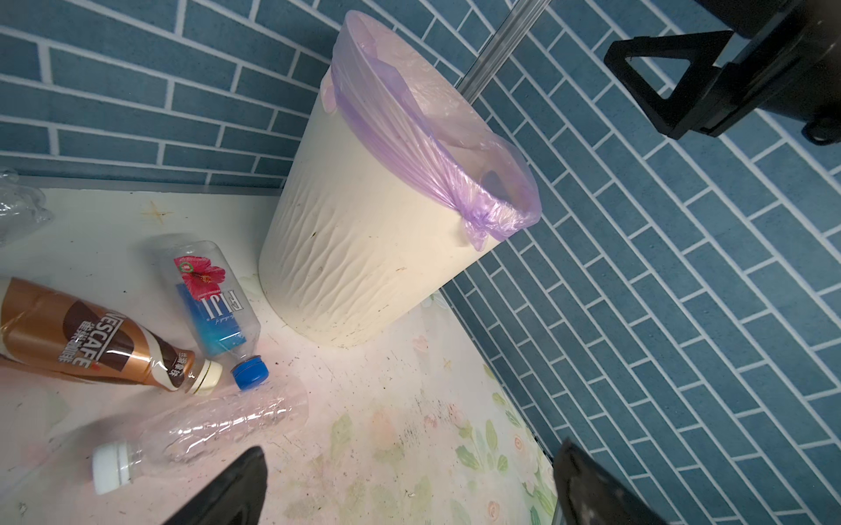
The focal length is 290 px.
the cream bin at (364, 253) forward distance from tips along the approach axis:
21 cm
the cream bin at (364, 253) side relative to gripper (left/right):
left
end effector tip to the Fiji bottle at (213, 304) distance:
30 cm
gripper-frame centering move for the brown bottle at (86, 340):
25 cm left / 5 cm down
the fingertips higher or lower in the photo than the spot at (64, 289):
lower
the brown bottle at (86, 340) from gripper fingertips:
29 cm
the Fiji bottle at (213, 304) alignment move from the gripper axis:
20 cm left / 6 cm down
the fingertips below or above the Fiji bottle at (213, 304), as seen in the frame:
below
